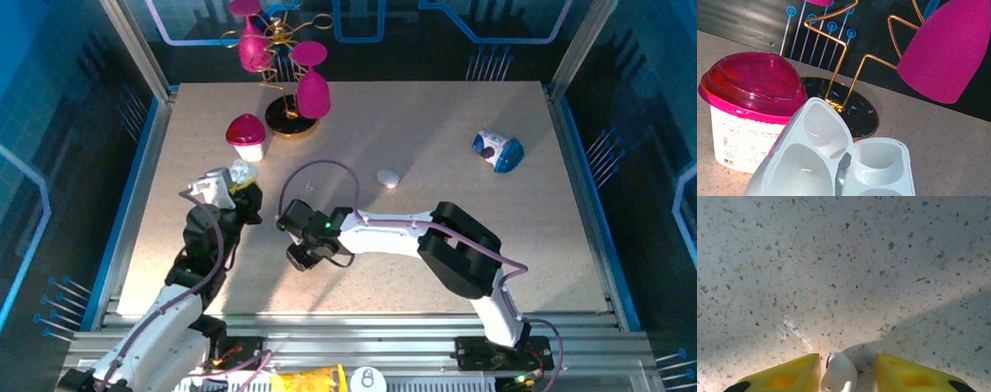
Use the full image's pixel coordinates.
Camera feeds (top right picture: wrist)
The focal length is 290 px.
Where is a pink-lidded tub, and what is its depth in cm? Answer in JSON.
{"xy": [747, 117], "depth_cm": 25.3}
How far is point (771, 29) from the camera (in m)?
0.512
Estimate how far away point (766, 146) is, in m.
0.292
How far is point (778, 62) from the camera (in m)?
0.298
